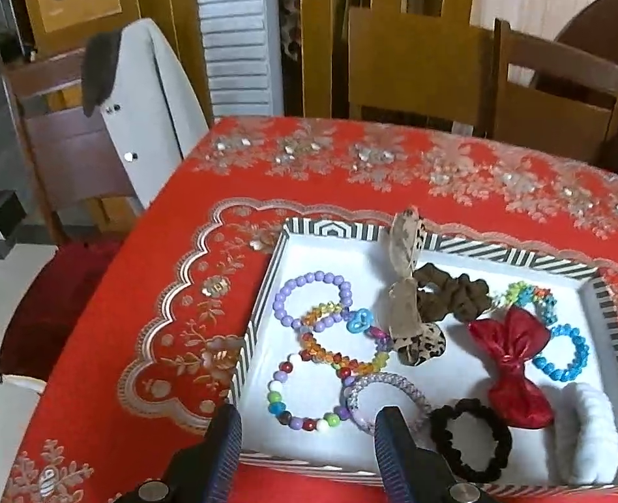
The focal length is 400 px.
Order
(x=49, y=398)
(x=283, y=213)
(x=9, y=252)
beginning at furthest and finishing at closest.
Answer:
(x=9, y=252) → (x=283, y=213) → (x=49, y=398)

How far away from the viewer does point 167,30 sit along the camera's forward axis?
0.938 meters

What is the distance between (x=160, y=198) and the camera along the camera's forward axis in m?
0.487

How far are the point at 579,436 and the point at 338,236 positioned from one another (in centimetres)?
27.8

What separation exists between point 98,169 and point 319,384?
0.819 m

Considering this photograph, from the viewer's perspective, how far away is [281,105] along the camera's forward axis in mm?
1241

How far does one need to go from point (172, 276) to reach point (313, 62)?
2.767 ft

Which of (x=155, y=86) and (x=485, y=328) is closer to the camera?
(x=485, y=328)

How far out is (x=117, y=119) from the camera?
0.798m

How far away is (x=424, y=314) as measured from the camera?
32.7 centimetres

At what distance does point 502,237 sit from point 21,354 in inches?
35.62

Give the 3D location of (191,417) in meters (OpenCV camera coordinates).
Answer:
(-0.089, 0.123, 0.276)

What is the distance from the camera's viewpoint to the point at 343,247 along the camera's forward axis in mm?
396

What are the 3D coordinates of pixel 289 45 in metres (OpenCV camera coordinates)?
(-0.059, -0.647, 1.137)

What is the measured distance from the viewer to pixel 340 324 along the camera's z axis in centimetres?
33.6

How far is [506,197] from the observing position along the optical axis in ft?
1.606

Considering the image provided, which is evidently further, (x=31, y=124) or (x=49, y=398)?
(x=31, y=124)

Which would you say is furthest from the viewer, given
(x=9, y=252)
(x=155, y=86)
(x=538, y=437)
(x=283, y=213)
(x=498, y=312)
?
(x=9, y=252)

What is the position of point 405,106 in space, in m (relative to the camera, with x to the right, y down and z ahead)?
(0.248, -0.387, 0.987)

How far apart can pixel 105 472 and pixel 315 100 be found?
1052 millimetres

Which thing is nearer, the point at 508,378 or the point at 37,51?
the point at 508,378

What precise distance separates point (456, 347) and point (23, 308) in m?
0.923

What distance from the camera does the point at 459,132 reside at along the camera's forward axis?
103.0 cm
